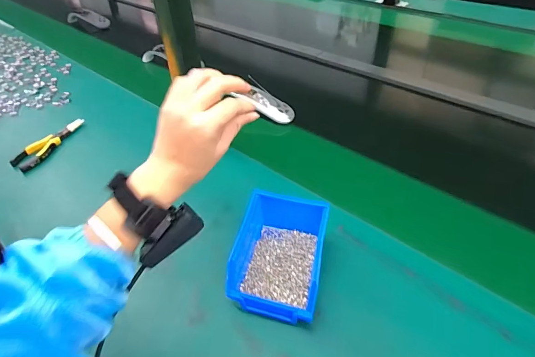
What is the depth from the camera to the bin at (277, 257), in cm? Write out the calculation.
Opposite edges: (288, 196), (266, 317)
True size across the view ≈ 16.4 cm
Size in the image = √((288 - 266)² + (317 - 196)²) = 123 px
Focal length ≈ 350 px
Distance = focal length · true size / size in the image = 350 · 16.4 / 123 = 46.7 cm
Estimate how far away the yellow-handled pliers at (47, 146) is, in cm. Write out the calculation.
Opposite edges: (16, 169), (80, 119)
True size across the view ≈ 17.0 cm
Size in the image = √((80 - 16)² + (169 - 119)²) = 81 px
Distance = focal length · true size / size in the image = 350 · 17.0 / 81 = 73.5 cm
